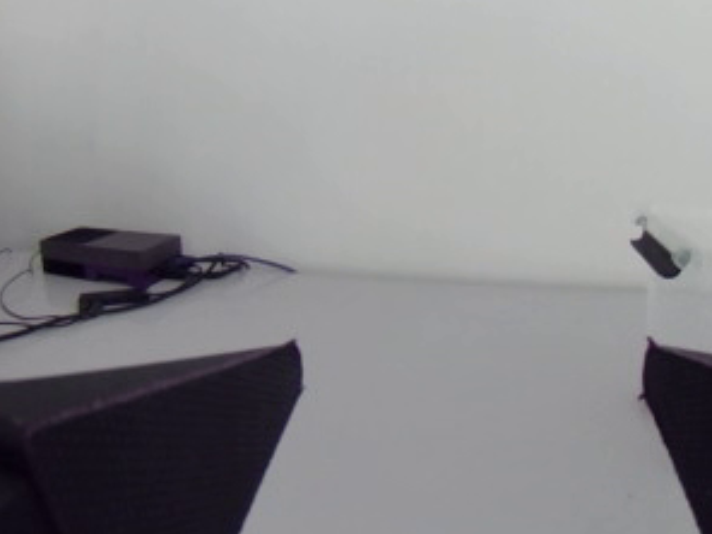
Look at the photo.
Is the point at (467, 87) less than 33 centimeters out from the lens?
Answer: no
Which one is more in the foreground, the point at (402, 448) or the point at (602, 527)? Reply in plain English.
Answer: Of the point at (402, 448) and the point at (602, 527), nearest the camera position is the point at (602, 527).
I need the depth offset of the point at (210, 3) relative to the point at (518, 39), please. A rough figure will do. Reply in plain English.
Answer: With the point at (518, 39) set to zero depth, the point at (210, 3) sits at 11 centimeters.
